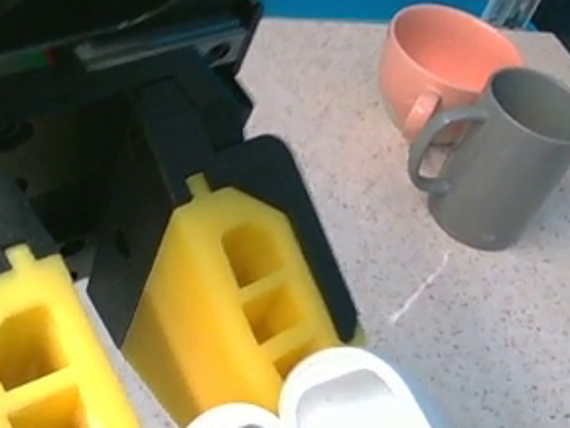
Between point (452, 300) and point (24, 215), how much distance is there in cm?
45.6

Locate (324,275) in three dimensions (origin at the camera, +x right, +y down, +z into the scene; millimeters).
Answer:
(7, 11, 136)

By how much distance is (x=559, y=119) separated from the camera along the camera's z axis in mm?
549

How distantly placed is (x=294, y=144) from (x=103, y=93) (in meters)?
0.49

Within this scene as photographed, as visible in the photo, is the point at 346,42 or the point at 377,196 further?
the point at 346,42

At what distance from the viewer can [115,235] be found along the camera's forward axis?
5.92 inches

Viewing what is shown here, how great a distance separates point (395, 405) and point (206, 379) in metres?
0.04

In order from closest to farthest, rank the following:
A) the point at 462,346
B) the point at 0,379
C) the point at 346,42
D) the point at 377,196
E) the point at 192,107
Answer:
the point at 0,379
the point at 192,107
the point at 462,346
the point at 377,196
the point at 346,42

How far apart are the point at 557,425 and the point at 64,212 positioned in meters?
0.42

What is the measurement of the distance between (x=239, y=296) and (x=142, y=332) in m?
0.04

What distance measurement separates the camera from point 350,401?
0.371 ft

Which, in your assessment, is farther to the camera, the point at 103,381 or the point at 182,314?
the point at 182,314

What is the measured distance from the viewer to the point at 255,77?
2.155 feet

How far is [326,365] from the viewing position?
0.373 feet

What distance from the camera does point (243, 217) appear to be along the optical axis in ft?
0.43

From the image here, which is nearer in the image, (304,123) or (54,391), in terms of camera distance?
(54,391)

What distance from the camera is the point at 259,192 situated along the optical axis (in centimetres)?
13.2

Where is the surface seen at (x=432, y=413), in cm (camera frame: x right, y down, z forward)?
(2.1, 2.9, 11.1)

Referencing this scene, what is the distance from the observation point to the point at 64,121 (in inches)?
4.86

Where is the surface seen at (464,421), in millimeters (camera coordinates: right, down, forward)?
(111, 128, 470)

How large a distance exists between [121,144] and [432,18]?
0.57 meters

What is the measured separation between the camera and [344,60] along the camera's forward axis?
71.2cm

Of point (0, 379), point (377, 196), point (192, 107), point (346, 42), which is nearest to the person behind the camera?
point (0, 379)
